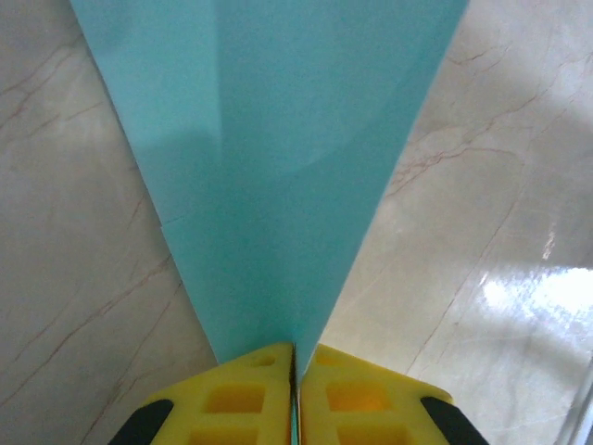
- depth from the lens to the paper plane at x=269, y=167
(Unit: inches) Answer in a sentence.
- The distance between the lens and the paper plane at x=269, y=167 is 3.7in.
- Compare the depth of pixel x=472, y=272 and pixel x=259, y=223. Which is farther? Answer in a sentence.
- Checking pixel x=472, y=272 against pixel x=259, y=223, the farther from the camera turns out to be pixel x=472, y=272.
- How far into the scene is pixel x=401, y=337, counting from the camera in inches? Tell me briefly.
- Pixel x=401, y=337 appears at a camera distance of 4.5in.
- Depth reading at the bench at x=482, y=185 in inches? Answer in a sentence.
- By my estimate, the bench at x=482, y=185 is 5.3in from the camera.
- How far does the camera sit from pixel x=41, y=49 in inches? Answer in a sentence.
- Seen from the camera, pixel x=41, y=49 lies at a depth of 2.8in.
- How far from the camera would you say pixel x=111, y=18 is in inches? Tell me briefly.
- The camera is separated from pixel x=111, y=18 by 3.0in.
